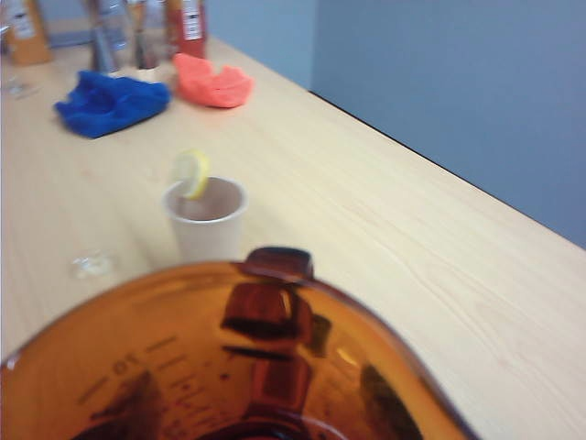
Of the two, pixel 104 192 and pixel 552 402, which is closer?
pixel 552 402

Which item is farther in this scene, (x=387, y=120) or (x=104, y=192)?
(x=387, y=120)

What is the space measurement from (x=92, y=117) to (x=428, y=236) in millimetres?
513

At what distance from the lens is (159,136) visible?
0.66 meters

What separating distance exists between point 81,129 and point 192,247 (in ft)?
1.23

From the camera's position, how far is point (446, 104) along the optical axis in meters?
1.86

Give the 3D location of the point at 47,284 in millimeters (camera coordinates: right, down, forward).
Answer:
(-244, 64, 407)

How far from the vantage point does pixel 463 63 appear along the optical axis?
1732 mm

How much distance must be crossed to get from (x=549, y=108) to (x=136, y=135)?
1471 millimetres

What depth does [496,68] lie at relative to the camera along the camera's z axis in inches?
63.98

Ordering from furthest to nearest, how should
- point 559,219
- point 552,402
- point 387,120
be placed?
point 387,120, point 559,219, point 552,402

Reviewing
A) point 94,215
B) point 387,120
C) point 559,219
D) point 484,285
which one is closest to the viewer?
point 484,285

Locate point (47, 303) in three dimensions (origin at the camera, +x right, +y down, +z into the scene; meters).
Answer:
(-0.234, 0.079, 0.390)

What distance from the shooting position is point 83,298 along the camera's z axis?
1.305 feet

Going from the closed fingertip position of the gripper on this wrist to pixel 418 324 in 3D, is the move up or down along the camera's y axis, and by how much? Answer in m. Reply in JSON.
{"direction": "down", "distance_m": 0.066}

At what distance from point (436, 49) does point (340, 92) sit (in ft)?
2.36

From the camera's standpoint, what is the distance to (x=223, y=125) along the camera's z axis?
0.70 m

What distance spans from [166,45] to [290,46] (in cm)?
163.4

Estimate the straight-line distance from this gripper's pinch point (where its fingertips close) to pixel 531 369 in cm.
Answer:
37.1

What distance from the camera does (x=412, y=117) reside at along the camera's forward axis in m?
2.05

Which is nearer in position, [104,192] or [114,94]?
[104,192]

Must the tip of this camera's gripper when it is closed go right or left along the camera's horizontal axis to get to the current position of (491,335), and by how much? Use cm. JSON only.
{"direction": "right", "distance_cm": 19.5}

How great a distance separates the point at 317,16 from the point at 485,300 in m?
2.33

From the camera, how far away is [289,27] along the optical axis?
233.0 cm

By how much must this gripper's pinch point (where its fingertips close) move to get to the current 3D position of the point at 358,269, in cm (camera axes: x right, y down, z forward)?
(7.5, 1.9, 36.2)

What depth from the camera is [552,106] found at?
1507 millimetres

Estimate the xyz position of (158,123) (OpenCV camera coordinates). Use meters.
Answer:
(-0.230, -0.157, 0.688)
